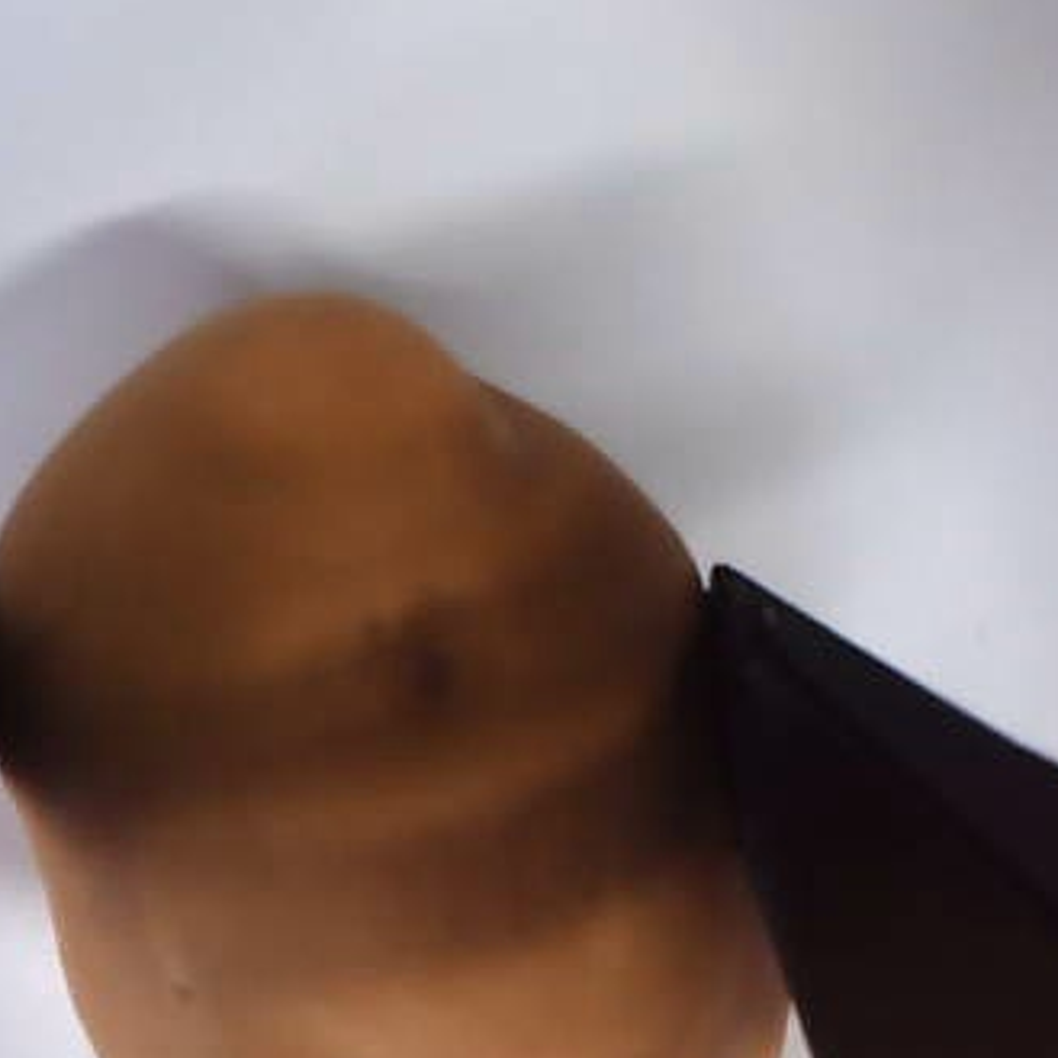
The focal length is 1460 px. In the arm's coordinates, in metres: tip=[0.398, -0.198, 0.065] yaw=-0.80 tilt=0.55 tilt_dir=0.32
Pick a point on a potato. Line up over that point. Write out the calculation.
Potato: pixel (374, 683)
Where the gripper would land: (347, 622)
Error right in the picture ~ -0.003 m
Error up in the picture ~ -0.003 m
Picture right, in the arm's axes = (cos(yaw), sin(yaw)) = (cos(-0.80), sin(-0.80)) = (0.697, -0.717)
Picture up, in the arm's axes = (-sin(yaw), cos(yaw)) = (0.717, 0.697)
Move = error right * picture right + error up * picture up = -0.003 * (0.697, -0.717) + (-0.003) * (0.717, 0.697) = (-0.004, 0.000) m
Goal = tip + move = (0.398, -0.198) + (-0.004, 0.000) = (0.394, -0.198) m
Distance to move = sqrt((-0.004)**2 + 0.000**2) = 0.004 m
Already lined up (within 0.02 m)? 0.004 < 0.02, so yes
